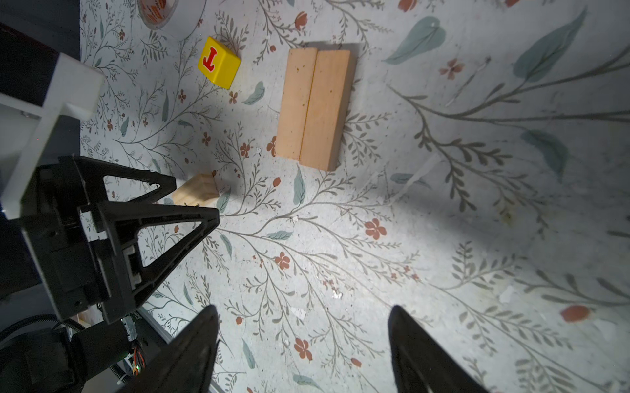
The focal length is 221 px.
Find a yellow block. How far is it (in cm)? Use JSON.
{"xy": [219, 62], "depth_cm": 19.4}
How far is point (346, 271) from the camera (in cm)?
17.0
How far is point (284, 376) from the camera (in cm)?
20.8
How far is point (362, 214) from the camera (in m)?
0.16
